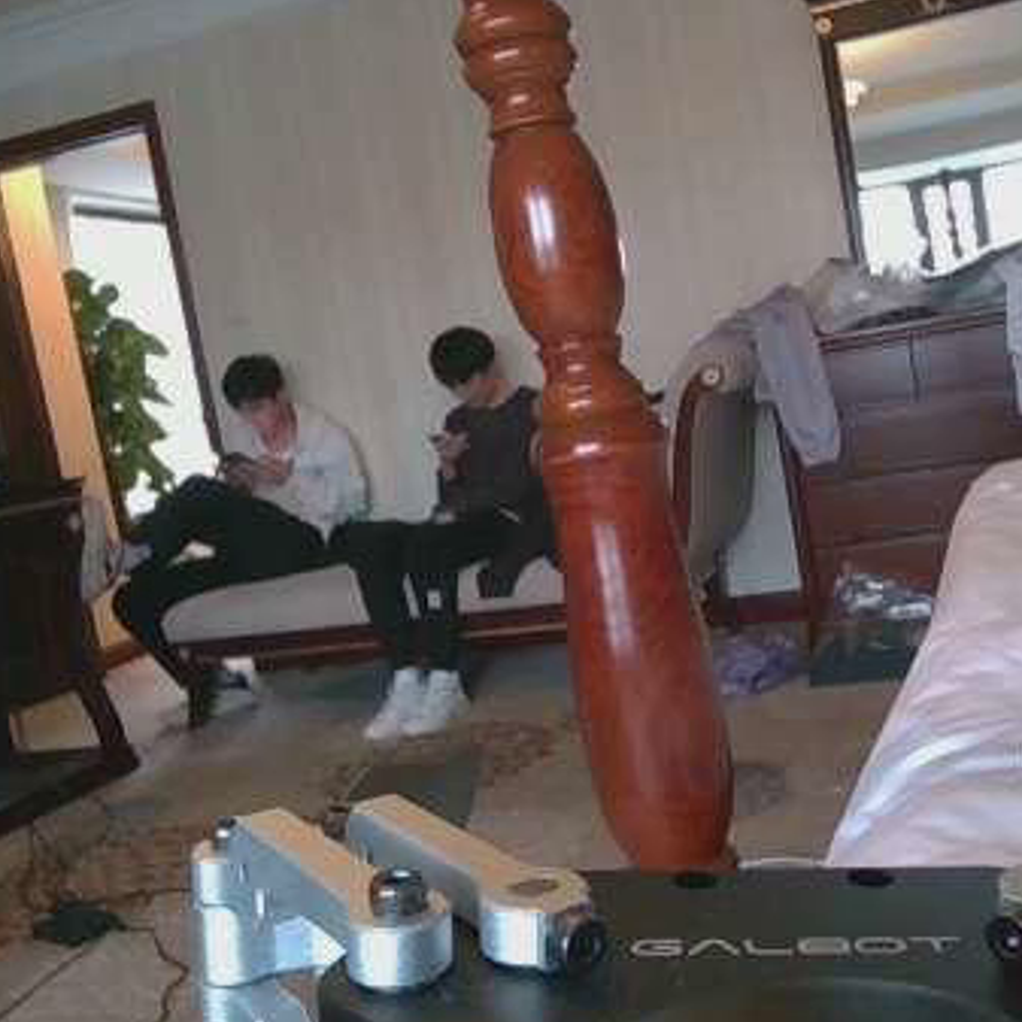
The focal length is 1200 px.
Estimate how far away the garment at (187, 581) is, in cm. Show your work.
Actual size ≈ 55.5 cm
Edge pixels: (134, 632), (268, 504)
Apparent size = √((268 - 134)² + (632 - 504)²) = 185 px
Distance from the camera = focal length · actual size / apparent size = 1200 · 55.5 / 185 = 360.0 cm
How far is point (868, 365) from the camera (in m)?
3.261
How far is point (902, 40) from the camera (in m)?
3.543
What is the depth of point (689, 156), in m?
3.798
